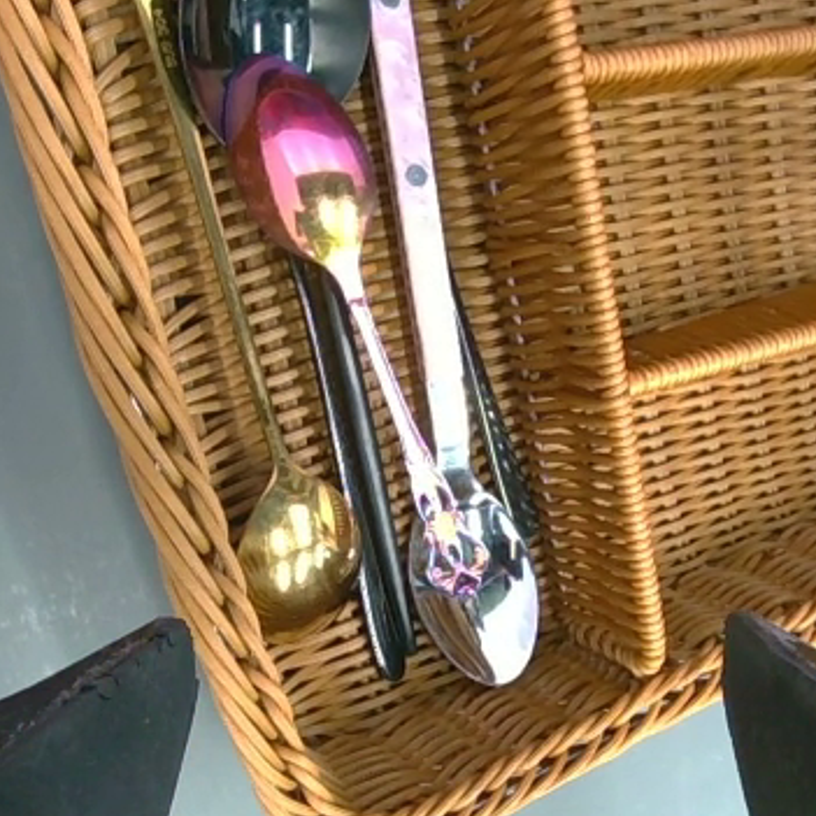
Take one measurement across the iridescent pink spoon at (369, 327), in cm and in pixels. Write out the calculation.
Actual size ≈ 18.4 cm
Endpoints: (257, 61), (515, 674)
Size in pixels = √((515 - 257)² + (674 - 61)²) = 665 px
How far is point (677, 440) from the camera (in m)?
0.337
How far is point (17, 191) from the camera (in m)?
0.225
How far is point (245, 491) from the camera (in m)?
0.259
